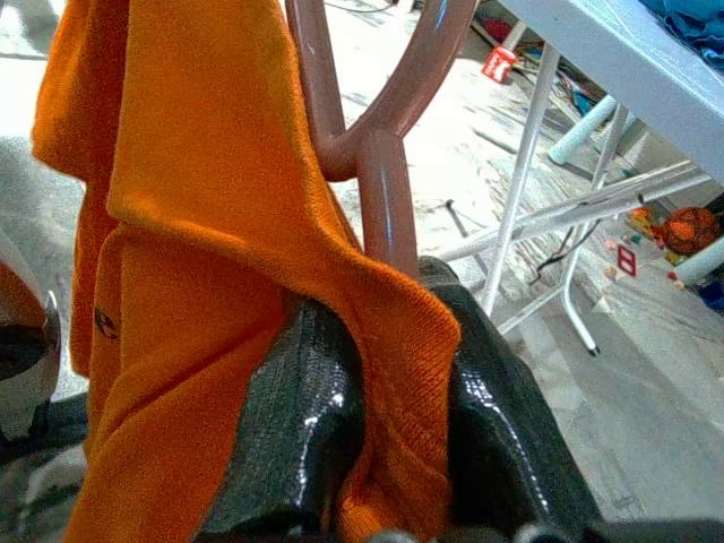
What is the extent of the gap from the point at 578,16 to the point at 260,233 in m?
0.491

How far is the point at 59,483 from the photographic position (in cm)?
67.1

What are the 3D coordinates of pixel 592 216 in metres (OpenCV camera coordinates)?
(0.361, -0.078, 0.709)

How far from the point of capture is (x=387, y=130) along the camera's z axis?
72mm

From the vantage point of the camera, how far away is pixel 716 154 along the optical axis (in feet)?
1.298

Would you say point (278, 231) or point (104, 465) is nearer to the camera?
point (278, 231)

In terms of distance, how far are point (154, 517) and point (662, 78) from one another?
0.499 metres

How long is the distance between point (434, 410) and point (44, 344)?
0.531m

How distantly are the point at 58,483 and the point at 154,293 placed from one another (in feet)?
2.460

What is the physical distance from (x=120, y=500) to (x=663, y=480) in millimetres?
1258

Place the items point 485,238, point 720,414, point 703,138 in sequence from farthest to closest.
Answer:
point 720,414
point 485,238
point 703,138

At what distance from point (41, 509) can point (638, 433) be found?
3.930 feet

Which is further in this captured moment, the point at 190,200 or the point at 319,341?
the point at 190,200

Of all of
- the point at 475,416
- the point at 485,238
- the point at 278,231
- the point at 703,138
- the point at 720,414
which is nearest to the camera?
the point at 475,416

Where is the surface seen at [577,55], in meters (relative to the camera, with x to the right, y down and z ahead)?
(0.216, -0.209, 0.452)

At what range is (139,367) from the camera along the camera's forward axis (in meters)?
0.111

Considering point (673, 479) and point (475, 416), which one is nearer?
point (475, 416)

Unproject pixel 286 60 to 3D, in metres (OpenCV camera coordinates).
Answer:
(-0.014, -0.040, 0.089)

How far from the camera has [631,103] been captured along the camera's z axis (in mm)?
430

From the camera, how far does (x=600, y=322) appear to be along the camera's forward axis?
1.288 metres

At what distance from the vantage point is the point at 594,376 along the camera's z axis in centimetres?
114.8

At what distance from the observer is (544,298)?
1.064m

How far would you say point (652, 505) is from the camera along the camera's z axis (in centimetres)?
97.5
